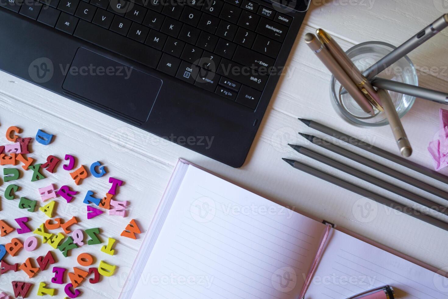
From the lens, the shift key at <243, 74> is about 45.2 cm away.
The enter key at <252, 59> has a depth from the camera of 45.4 cm.
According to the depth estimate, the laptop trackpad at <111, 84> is 46.4 cm from the camera.
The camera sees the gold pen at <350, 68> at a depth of 36.5 cm.
